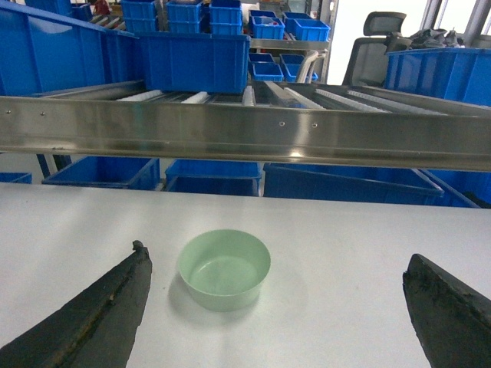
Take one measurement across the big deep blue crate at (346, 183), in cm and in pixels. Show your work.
Real size ≈ 48.5 cm
Opposite edges: (265, 179), (440, 188)
Size in the image = √((440 − 265)² + (188 − 179)²) = 175 px
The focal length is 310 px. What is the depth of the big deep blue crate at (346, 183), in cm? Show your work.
Depth = focal length × real size / size in the image = 310 × 48.5 / 175 = 85.9 cm
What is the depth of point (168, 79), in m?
0.993
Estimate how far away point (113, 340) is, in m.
0.077
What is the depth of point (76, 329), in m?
0.065
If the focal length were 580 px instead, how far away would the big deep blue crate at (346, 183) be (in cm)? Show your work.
Depth = focal length × real size / size in the image = 580 × 48.5 / 175 = 160.7 cm
